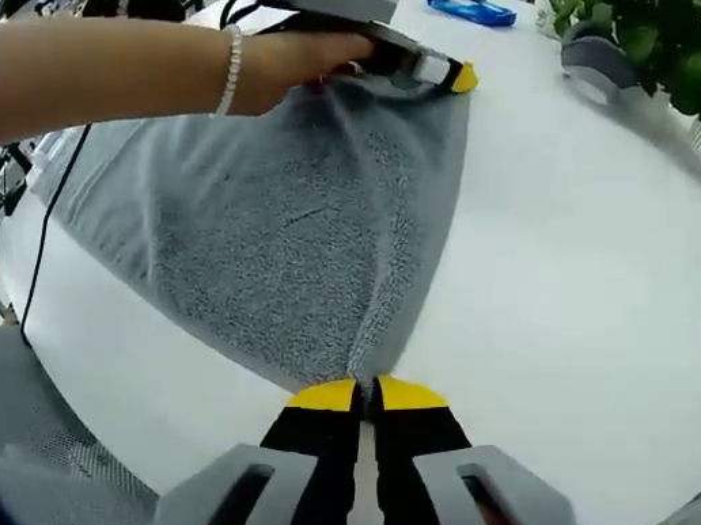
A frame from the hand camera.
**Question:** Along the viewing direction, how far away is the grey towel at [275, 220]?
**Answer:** approx. 6.5in

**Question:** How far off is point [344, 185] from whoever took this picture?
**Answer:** approx. 6.8in

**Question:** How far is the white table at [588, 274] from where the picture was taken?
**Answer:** approx. 5.3in

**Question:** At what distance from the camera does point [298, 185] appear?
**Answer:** approx. 6.9in

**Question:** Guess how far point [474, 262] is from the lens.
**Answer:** approx. 5.7in

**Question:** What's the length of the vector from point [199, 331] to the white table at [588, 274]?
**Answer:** approx. 9.2in

